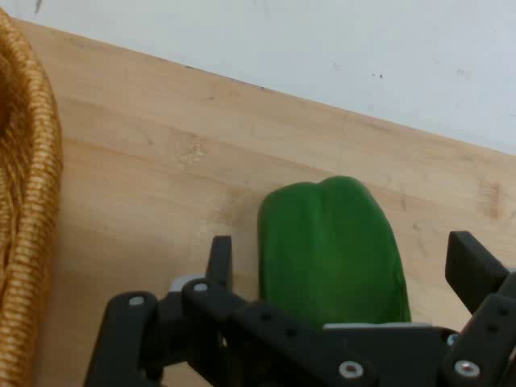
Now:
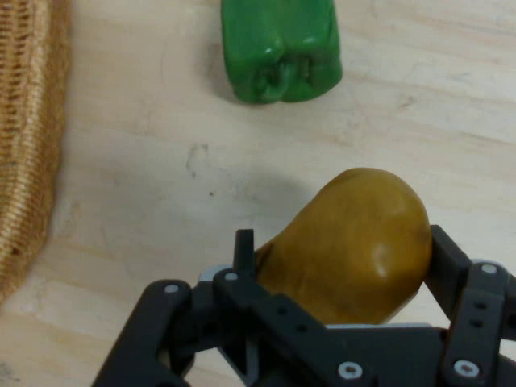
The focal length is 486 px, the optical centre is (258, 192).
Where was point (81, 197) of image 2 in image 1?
out of view
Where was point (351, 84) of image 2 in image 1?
hidden
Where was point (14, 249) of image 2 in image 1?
out of view
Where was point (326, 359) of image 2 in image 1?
on the gripper
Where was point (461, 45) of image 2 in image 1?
out of view
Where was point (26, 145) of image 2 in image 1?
out of view
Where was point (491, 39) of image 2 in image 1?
out of view
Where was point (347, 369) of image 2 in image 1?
on the gripper
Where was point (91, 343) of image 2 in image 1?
out of view
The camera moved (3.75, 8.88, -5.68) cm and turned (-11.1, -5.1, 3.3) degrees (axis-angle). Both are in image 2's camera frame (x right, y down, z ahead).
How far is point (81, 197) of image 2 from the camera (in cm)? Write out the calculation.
In image 1: out of view, so can't triangulate
Depth ≈ 30.0 cm
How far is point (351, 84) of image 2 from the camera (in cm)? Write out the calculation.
In image 1: hidden, so can't triangulate
Depth ≈ 30.3 cm
